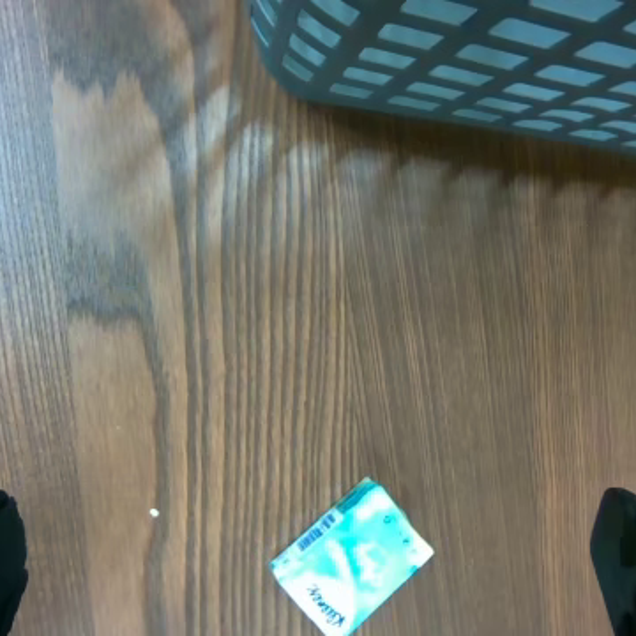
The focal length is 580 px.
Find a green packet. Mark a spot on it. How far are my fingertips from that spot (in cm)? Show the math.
Where the fingertips would meet: at (303, 522), depth ~ 9.5 cm
Green packet: at (361, 553), depth ~ 30.8 cm
Forward = object depth - fingertip depth = 30.8 - 9.5 = 21.3 cm
Right of the fingertips ~ 2.9 cm
Down from the fingertips ~ 9.2 cm
Straight-line distance = sqrt(forward**2 + right**2 + down**2) = sqrt(21.3**2 + 2.9**2 + 9.2**2) = 23.4 cm
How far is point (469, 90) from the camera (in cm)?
26.1
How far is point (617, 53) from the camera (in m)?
0.204
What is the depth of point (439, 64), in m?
0.234
